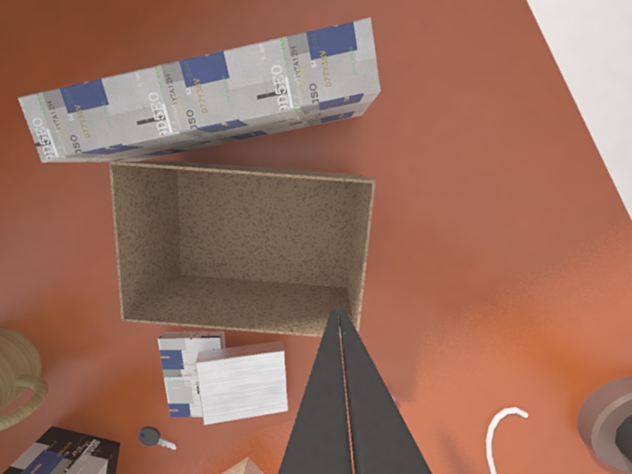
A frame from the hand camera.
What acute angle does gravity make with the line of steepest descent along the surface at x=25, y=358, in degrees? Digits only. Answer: 0
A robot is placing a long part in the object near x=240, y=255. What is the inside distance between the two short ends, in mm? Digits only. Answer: 148
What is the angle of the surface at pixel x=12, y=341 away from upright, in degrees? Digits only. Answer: 0
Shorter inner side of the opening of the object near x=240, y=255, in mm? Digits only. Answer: 96
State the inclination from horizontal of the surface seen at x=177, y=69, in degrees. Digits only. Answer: 0
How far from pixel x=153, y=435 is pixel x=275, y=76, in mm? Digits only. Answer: 355
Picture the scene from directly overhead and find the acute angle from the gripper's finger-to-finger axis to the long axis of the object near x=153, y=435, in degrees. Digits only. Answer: 7
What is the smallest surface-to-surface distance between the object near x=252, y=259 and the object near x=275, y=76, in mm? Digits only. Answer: 6
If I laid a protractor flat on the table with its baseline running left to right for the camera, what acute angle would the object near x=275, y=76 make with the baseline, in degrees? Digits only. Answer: 11
